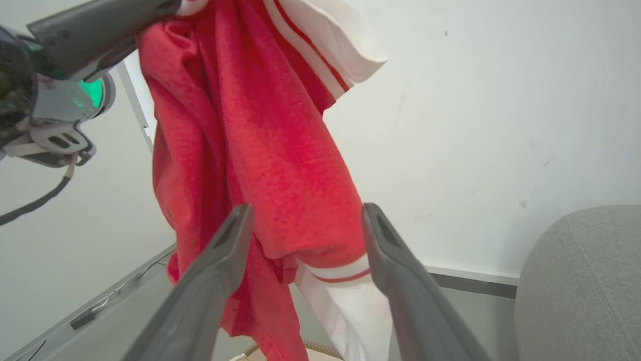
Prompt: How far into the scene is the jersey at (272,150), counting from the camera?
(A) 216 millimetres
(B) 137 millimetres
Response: (B) 137 millimetres

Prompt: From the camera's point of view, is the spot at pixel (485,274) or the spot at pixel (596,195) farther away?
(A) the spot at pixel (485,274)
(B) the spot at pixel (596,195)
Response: (A) the spot at pixel (485,274)

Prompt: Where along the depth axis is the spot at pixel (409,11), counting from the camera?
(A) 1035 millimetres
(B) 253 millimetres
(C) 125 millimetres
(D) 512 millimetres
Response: (D) 512 millimetres

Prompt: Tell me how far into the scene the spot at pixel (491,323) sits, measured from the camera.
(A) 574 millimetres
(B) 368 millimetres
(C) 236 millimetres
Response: (A) 574 millimetres

